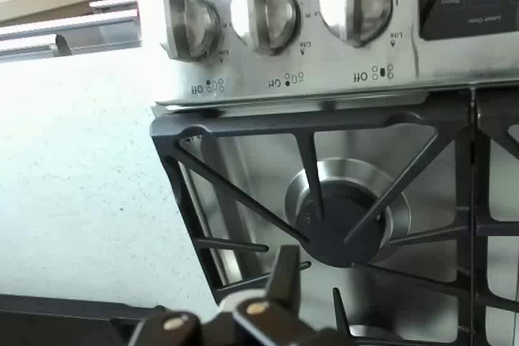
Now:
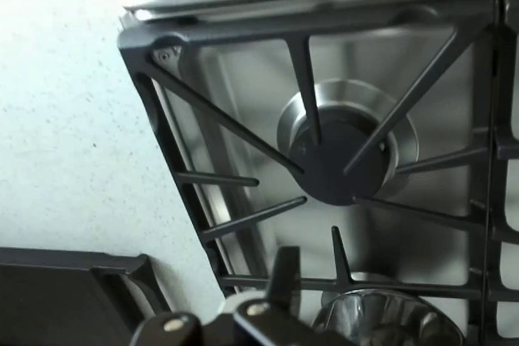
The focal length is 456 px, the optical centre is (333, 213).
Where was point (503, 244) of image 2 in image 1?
[488, 308]
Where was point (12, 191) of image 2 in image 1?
[43, 247]
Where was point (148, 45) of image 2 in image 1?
[176, 135]
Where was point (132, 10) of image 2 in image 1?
[163, 105]
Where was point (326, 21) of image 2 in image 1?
[328, 120]
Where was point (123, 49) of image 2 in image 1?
[154, 136]
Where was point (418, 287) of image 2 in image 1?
[412, 344]
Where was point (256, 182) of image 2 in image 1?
[266, 248]
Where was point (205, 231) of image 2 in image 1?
[218, 289]
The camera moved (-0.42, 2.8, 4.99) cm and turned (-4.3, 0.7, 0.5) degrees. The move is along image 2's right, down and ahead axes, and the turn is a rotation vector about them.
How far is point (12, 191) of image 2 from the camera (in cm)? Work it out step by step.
In image 1: (43, 247)
Lens distortion: small
Without the rotation = (43, 247) rotated by (4.3, -0.7, -0.5) degrees = (36, 215)
Disparity in x = 36 - 12 = 24 px
Pixels from centre = 36 - 333 = -297 px
Depth = (focal length × move right - pixels from centre × move ahead) / disparity = (456 × (-0.42) - (-297) × 4.99) / 24 = (-191.52 - (-1482.03)) / 24 = 1290.51 / 24 = 53.8 cm
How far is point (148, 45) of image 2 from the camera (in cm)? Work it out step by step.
In image 1: (176, 135)
Lens distortion: small
Without the rotation = (176, 135) rotated by (4.3, -0.7, -0.5) degrees = (166, 100)
Disparity in y = 100 - 45 = 55 px
Pixels from centre = 100 - 213 = -113 px
Depth = (focal length × move down - pixels from centre × move ahead) / disparity = (456 × 2.8 - (-113) × 4.99) / 55 = (1276.8 - (-563.87)) / 55 = 1840.67 / 55 = 33.5 cm
